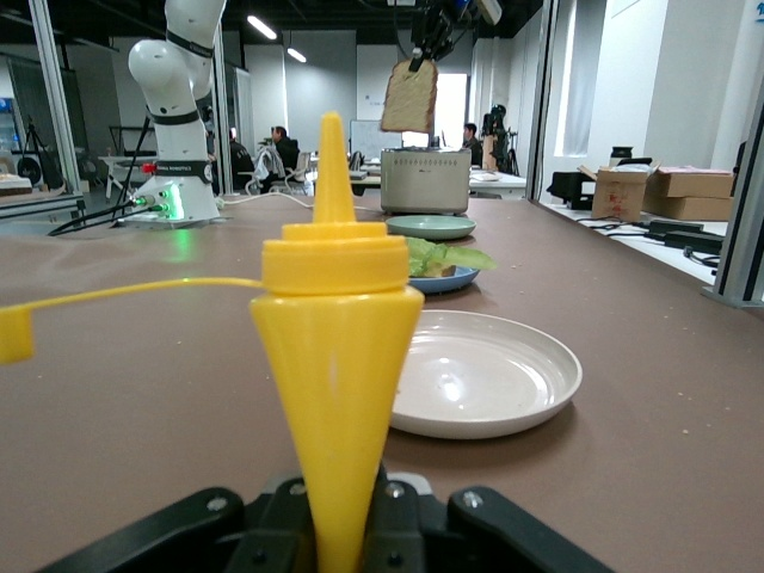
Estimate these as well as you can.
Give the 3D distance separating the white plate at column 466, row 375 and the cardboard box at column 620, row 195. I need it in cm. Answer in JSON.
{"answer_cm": 116.7}

